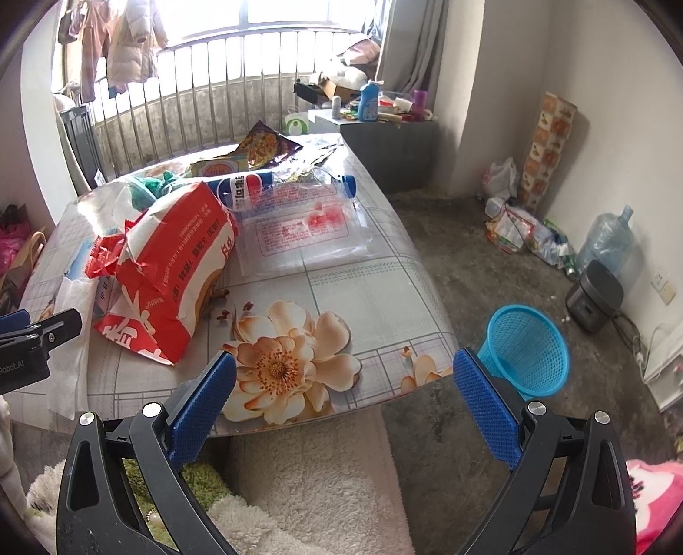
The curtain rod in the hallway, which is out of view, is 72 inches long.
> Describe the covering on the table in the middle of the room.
The table has a light, grid-patterned cover printed with large cream and orange flowers.
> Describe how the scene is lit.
Bright daylight comes through the window at the back and washes out the view outside.
> In the actual world, the point at x=253, y=190 is how far from the grey cabinet at x=383, y=142? Answer in a sentence.
The distance of the point at x=253, y=190 from the grey cabinet at x=383, y=142 is about 1.014 m.
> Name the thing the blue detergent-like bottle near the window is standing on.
The blue bottle is standing on a grey cabinet.
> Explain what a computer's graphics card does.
A graphics card processes and renders images so they can be shown on a display.
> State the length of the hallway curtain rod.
72 inches
